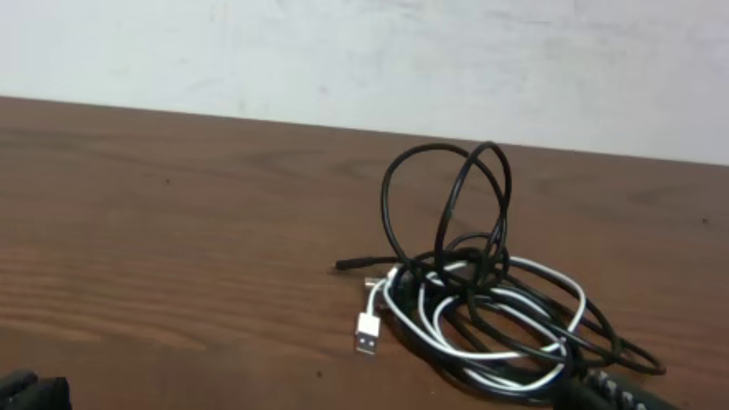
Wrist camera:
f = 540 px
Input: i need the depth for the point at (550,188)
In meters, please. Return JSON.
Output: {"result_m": 0.554}
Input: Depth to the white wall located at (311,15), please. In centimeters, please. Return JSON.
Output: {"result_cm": 53.7}
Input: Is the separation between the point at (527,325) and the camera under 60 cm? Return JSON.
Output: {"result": true}
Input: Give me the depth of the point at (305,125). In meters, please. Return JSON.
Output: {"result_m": 0.600}
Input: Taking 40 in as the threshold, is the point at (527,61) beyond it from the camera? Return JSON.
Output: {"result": false}
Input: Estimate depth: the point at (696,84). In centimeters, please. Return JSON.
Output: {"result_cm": 61.4}
